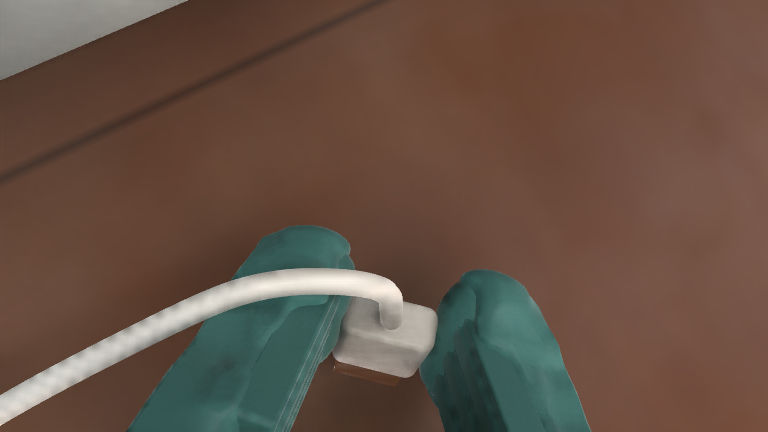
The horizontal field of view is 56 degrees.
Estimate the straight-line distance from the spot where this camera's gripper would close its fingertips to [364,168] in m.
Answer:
0.043

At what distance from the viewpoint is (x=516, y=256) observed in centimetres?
15.7

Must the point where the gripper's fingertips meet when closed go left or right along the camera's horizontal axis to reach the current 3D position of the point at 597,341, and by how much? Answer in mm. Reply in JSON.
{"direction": "right", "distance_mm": 45}

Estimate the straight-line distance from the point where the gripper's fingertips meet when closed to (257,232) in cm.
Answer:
3.9

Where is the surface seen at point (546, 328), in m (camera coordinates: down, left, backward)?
(0.017, -0.025, -0.112)

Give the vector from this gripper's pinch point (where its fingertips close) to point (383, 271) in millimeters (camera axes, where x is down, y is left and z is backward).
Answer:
(-3, 1, -29)

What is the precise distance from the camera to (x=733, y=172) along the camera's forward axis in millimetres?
175

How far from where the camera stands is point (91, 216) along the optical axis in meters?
0.142

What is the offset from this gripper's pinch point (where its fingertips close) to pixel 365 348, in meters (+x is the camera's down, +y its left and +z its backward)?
(0.006, 0.004, 0.006)

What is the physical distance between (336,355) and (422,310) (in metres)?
0.018

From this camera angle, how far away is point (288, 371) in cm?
9.0

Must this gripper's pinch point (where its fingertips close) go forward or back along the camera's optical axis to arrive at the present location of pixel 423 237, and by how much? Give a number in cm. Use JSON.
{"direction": "forward", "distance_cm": 3.2}

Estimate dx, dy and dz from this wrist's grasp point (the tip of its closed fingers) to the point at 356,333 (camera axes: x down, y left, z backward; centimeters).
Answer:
(0.3, 0.5, 1.0)

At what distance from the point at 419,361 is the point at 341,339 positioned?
0.013 m

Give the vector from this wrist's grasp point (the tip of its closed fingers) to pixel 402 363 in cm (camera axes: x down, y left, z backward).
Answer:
(0.9, -0.2, 0.3)

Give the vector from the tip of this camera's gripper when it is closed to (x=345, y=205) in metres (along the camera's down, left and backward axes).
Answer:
(-0.017, 0.009, -0.031)

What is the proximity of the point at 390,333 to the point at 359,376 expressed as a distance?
2.6 centimetres

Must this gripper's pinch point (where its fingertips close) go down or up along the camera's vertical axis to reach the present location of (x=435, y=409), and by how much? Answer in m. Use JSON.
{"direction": "down", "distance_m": 0.024}

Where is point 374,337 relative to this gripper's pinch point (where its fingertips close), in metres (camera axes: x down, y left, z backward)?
(0.004, 0.002, 0.010)

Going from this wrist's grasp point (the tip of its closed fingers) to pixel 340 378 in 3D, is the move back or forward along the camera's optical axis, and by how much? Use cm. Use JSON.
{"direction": "forward", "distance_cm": 2.1}
